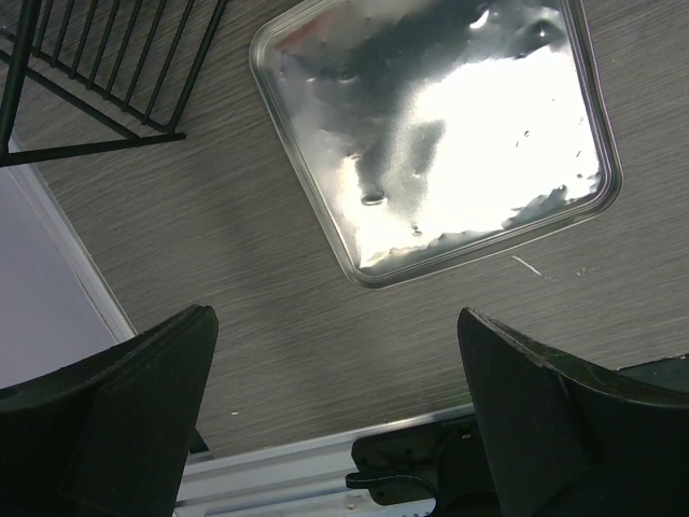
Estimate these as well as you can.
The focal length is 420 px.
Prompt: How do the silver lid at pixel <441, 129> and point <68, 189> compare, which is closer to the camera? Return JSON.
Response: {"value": "silver lid at pixel <441, 129>"}

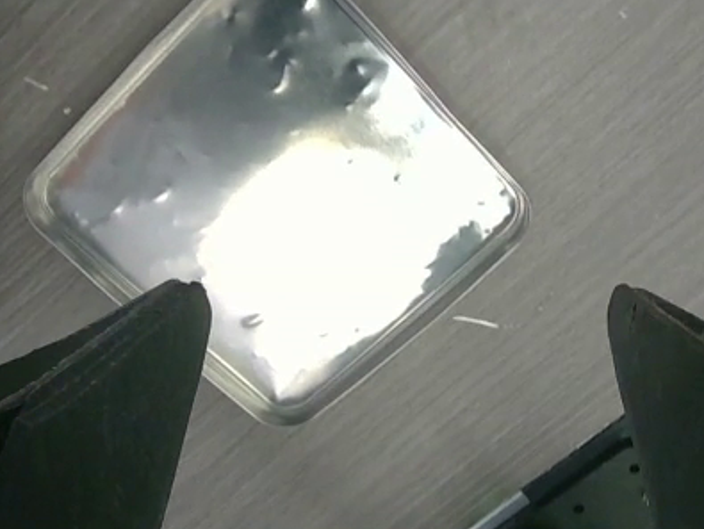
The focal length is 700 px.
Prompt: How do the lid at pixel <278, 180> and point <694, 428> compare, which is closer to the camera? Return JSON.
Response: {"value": "point <694, 428>"}

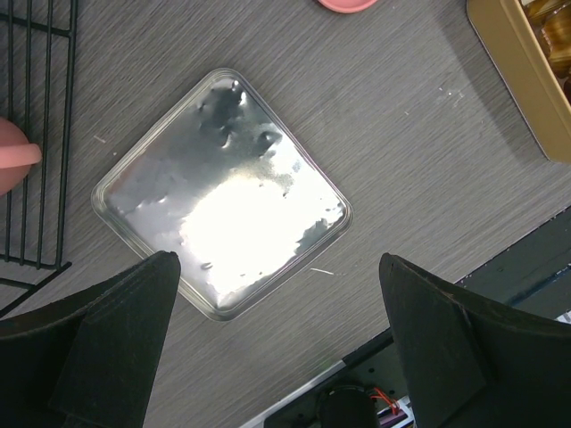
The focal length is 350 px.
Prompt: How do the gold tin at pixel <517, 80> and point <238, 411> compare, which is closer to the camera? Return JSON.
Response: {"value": "gold tin at pixel <517, 80>"}

